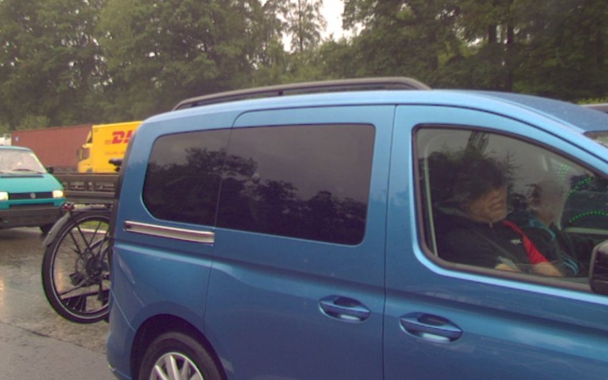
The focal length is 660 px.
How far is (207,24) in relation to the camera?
6043cm

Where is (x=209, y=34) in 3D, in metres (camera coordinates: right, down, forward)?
(-9.32, -14.88, 63.91)

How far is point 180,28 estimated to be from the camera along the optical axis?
5952 centimetres

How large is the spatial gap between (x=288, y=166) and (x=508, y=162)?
35.4 inches

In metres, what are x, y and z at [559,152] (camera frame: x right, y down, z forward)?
(0.85, -0.12, 2.27)

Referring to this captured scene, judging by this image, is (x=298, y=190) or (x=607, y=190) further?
(x=298, y=190)

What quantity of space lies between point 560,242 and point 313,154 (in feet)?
4.66

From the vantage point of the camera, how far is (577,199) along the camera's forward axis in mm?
2193

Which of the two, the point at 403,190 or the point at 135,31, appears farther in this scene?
the point at 135,31

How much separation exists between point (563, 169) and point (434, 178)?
0.48m

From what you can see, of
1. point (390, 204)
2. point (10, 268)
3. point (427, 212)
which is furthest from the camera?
point (10, 268)

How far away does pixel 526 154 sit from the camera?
7.63ft

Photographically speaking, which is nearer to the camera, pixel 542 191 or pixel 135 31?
pixel 542 191

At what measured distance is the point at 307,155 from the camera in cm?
284

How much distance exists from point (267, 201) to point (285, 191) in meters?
0.16

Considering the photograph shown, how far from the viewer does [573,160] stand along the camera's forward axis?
85.5 inches

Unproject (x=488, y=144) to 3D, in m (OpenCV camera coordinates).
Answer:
(0.64, -0.16, 2.36)

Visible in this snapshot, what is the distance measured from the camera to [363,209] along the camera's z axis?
9.31 ft

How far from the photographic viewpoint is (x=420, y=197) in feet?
8.54

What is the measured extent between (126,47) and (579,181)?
6419 cm

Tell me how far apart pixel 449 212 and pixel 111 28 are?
72.2m

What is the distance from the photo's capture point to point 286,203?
2948 mm

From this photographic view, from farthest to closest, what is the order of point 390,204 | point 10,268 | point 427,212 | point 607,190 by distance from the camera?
point 10,268, point 427,212, point 390,204, point 607,190
